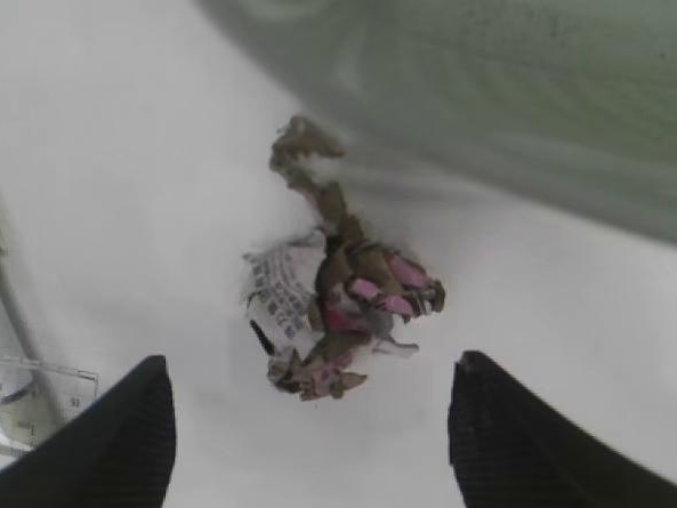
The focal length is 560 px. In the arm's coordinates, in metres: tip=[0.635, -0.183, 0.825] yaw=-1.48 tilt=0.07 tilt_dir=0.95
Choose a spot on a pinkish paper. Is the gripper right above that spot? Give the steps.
Pinkish paper: at (340, 301)
Spot straight below the gripper: (309, 347)
Error right in the picture ≈ 0.007 m
Error up in the picture ≈ 0.008 m
Picture right, in the arm's axes = (cos(yaw), sin(yaw)) = (cos(-1.48), sin(-1.48)) = (0.091, -0.996)
Picture up, in the arm's axes = (-sin(yaw), cos(yaw)) = (0.996, 0.091)
Move = error right · picture right + error up · picture up = 0.007 · (0.091, -0.996) + 0.008 · (0.996, 0.091) = (0.009, -0.006) m
New position = tip + move = (0.635, -0.183) + (0.009, -0.006) = (0.644, -0.189) m
Length of the move = √(0.009² + (-0.006)²) = 0.011 m
Lined up (within 0.02 m)? 0.011 < 0.02, so yes
